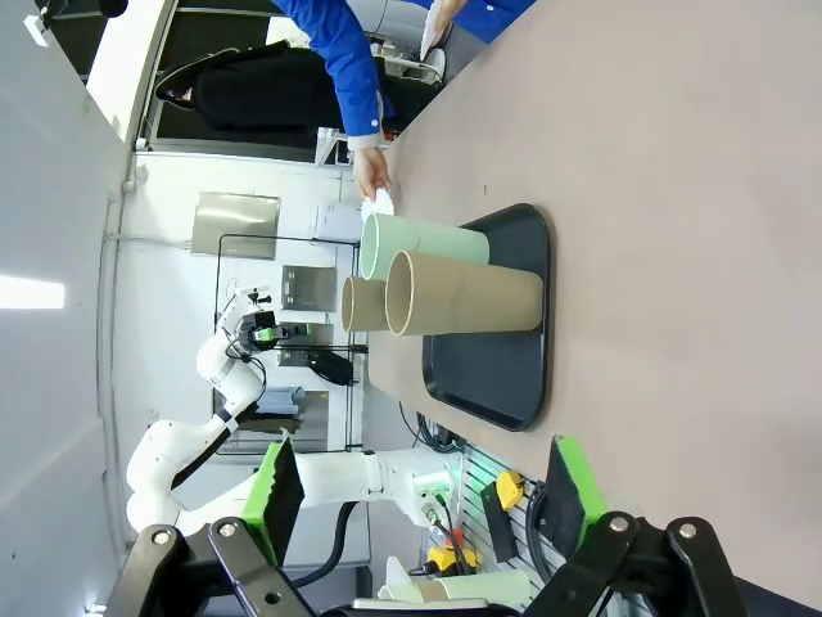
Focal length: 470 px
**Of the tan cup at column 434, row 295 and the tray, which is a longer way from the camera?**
That would be the tray.

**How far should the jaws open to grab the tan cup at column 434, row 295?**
Maybe 0.069 m.

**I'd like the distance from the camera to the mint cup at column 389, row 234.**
Roughly 0.546 m from the viewpoint.

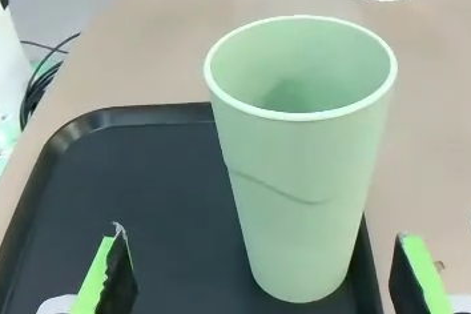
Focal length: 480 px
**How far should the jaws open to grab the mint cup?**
Maybe 0.073 m.

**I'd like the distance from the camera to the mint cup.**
Roughly 0.269 m from the viewpoint.

